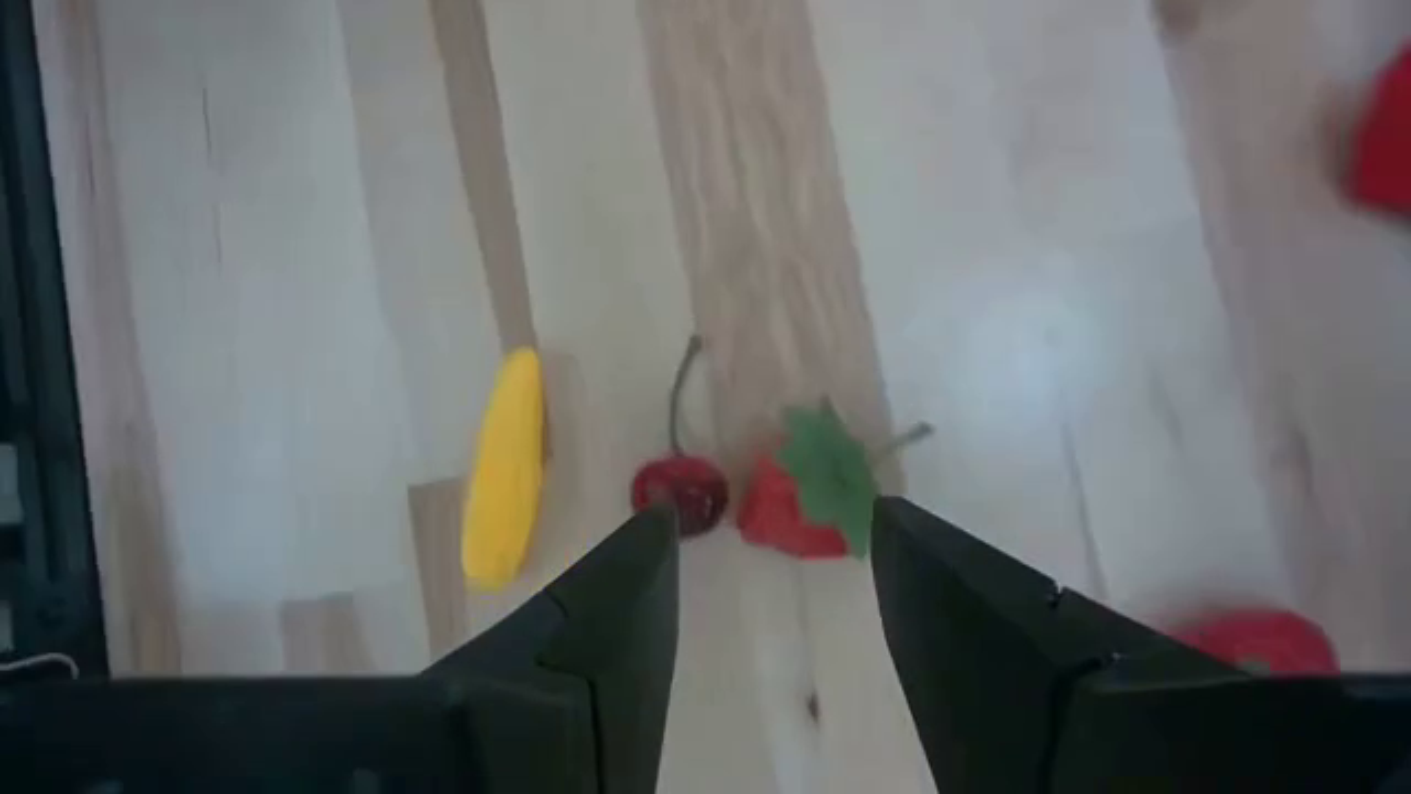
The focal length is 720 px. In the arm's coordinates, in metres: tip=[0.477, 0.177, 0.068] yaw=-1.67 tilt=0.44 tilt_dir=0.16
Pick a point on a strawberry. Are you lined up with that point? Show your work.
Strawberry: at (805, 497)
Going straight down, the gripper lands at: (783, 497)
Gap right in the image ~ 0.006 m
Gap up in the image ~ 0.001 m
Image right, in the arm's axes = (cos(yaw), sin(yaw)) = (cos(-1.67), sin(-1.67)) = (-0.099, -0.995)
Image up, in the arm's axes = (-sin(yaw), cos(yaw)) = (0.995, -0.099)
Move = gap right * image right + gap up * image up = 0.006 * (-0.099, -0.995) + 0.001 * (0.995, -0.099) = (0.000, -0.006) m
New position = tip + move = (0.477, 0.177) + (0.000, -0.006) = (0.477, 0.171) m
Length of the move = sqrt(0.000**2 + (-0.006)**2) = 0.006 m
Lined up (within 0.02 m)? 0.006 < 0.02, so yes
